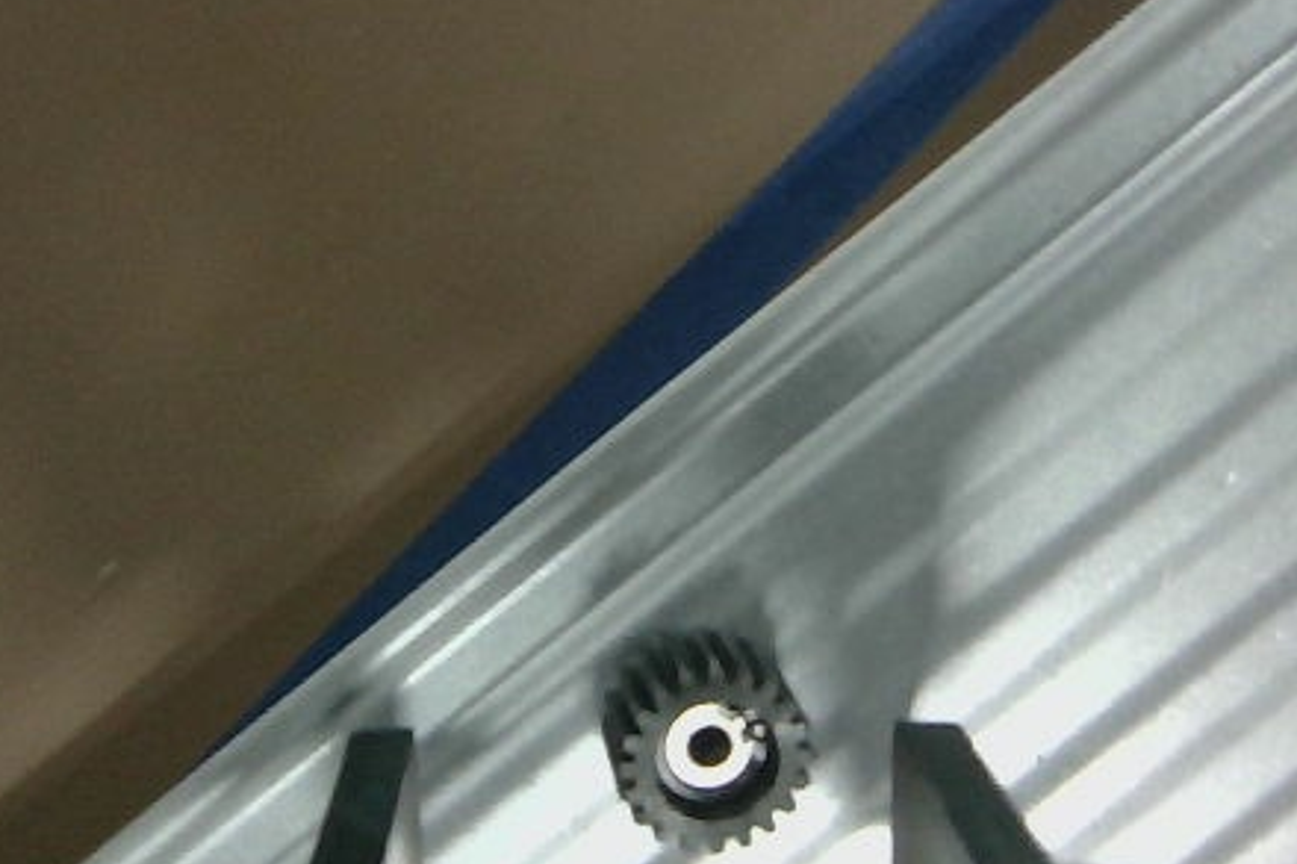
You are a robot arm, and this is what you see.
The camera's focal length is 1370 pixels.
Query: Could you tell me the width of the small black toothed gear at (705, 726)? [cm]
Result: 2.2 cm
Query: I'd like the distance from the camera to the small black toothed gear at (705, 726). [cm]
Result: 15.0 cm
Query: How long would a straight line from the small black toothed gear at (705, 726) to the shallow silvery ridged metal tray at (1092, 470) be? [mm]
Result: 54 mm
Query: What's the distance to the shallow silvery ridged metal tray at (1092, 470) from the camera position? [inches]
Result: 6.3 in
